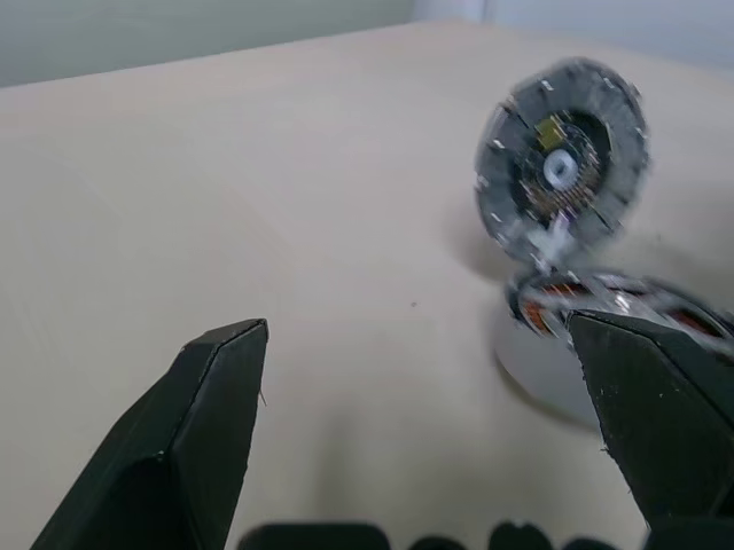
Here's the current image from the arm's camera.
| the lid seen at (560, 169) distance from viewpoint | 195 mm |
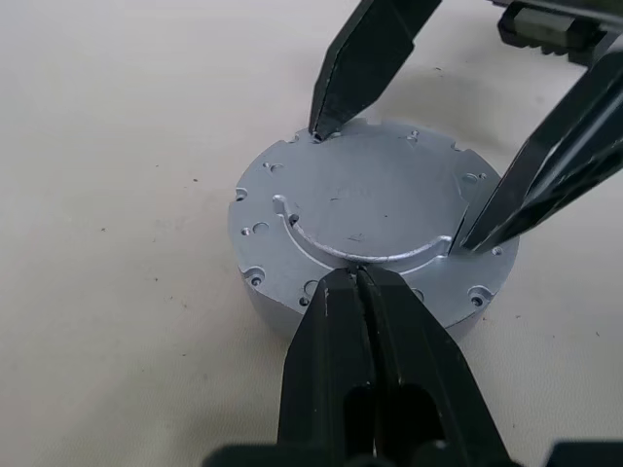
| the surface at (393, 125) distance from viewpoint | 142 mm |
